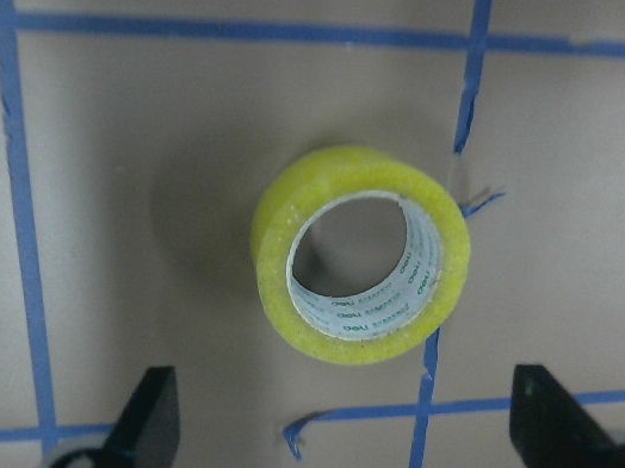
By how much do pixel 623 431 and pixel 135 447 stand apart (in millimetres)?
422

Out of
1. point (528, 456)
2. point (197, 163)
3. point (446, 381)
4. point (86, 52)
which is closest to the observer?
point (528, 456)

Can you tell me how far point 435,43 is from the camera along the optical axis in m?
0.302

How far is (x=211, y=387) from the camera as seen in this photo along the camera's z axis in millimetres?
346

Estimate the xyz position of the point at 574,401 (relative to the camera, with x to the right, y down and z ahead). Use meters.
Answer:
(0.057, 0.037, 0.122)

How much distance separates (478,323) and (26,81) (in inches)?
11.68

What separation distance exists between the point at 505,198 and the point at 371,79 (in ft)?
0.362

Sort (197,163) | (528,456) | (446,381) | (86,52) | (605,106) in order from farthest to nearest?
(446,381) > (605,106) > (197,163) > (86,52) > (528,456)

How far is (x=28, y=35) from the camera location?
0.877ft

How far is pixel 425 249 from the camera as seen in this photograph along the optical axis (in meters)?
0.309

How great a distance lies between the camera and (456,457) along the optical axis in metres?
0.398

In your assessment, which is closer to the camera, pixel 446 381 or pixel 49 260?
pixel 49 260

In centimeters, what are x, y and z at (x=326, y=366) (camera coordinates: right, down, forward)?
(0.9, 8.5, 35.6)

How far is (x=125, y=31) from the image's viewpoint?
10.79 inches

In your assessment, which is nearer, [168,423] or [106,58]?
[168,423]

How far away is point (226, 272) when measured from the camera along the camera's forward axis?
324 millimetres

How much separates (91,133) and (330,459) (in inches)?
10.20

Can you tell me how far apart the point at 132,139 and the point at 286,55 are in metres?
0.091

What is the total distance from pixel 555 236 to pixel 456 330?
3.37 inches

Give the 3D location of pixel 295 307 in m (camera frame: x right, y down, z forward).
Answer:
(-0.009, 0.038, 0.285)

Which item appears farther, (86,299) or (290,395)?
(290,395)

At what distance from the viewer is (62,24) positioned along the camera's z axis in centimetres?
26.8

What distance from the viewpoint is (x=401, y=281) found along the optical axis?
12.93 inches
